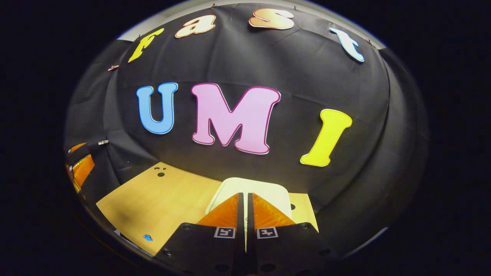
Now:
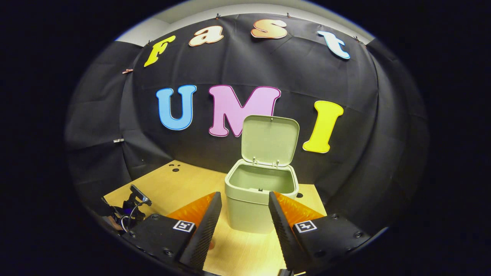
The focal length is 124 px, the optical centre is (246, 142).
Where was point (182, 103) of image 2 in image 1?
[162, 104]
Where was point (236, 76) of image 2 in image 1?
[225, 72]
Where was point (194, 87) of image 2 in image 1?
[175, 85]
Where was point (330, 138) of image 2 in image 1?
[332, 151]
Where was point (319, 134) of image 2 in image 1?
[321, 147]
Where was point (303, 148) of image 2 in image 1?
[301, 161]
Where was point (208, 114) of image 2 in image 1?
[191, 118]
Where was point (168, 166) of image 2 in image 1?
[153, 169]
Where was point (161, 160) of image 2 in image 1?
[147, 162]
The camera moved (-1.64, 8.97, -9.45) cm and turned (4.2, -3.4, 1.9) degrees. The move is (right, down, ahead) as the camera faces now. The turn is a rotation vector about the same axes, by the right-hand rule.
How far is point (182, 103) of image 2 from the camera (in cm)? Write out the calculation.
Same point in image 1: (162, 104)
Lens distortion: too large to triangulate
Depth by eye ≈ 59.1 cm
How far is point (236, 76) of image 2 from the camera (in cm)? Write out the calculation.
Same point in image 1: (225, 72)
Lens distortion: too large to triangulate
Depth by eye ≈ 50.8 cm
